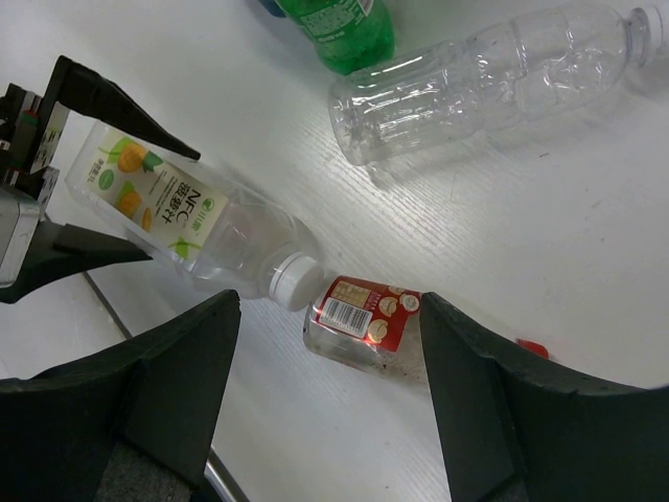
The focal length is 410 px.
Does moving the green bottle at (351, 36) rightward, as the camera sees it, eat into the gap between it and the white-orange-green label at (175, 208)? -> no
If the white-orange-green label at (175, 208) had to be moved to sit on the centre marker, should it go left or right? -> right
